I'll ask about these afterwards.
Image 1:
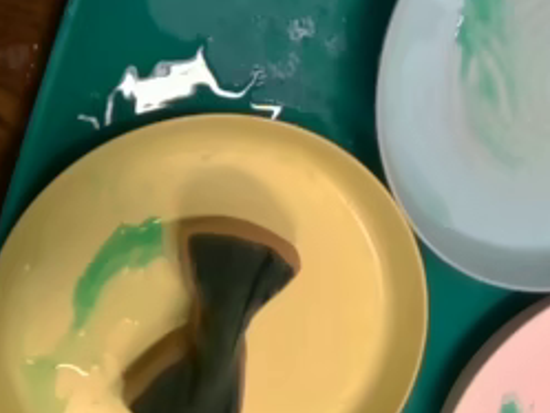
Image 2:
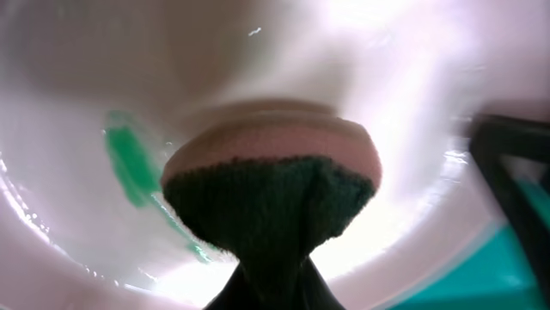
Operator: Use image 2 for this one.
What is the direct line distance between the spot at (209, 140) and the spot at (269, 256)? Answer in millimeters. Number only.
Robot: 40
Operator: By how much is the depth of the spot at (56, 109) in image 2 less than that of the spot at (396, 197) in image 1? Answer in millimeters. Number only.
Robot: 218
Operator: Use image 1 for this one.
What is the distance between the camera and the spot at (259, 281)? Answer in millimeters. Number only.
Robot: 274
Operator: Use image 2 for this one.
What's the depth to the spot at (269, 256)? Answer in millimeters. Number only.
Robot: 68
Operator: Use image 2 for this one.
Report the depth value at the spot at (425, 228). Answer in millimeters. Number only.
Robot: 141
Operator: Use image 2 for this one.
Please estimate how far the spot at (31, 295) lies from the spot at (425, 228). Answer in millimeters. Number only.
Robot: 187
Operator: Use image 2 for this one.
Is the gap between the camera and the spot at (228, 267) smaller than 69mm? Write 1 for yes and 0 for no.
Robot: 0
